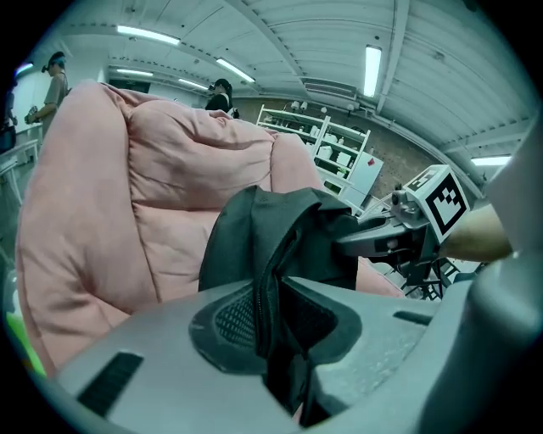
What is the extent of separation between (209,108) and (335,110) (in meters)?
3.153

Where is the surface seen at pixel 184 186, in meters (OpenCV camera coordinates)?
(-0.170, -0.058, 0.213)

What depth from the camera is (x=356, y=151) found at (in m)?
2.441

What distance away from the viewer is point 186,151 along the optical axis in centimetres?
19.1

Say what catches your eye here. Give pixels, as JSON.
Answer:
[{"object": "backpack", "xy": [262, 238]}]

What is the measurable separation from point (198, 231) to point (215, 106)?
1919 millimetres

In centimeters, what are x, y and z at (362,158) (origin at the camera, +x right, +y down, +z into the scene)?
(201.4, -131.7, 240.7)

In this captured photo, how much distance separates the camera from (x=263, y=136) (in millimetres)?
339

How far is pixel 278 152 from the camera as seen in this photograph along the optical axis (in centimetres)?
39.5

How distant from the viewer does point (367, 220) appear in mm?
199

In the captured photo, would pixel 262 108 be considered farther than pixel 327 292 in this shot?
Yes

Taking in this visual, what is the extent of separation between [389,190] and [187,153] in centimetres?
407.1

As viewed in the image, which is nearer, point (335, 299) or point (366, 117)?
point (335, 299)

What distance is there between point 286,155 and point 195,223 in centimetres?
33.6

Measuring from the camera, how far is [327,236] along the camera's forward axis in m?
0.172

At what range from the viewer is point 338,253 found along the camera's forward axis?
17.3cm

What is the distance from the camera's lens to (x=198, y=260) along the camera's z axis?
0.238m

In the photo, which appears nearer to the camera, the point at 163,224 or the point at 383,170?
the point at 163,224
